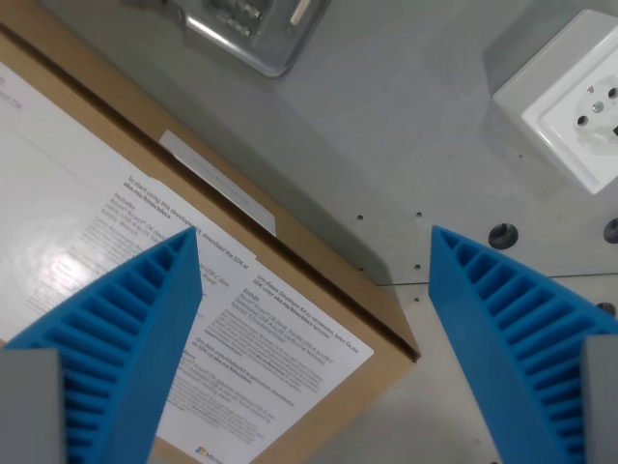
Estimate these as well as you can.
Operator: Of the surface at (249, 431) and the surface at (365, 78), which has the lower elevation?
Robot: surface at (365, 78)
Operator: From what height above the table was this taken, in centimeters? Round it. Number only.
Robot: 33
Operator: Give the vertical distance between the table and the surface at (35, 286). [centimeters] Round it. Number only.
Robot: 6
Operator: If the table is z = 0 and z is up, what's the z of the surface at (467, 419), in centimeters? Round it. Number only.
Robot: 0
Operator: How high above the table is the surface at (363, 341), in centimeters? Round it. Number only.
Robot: 6
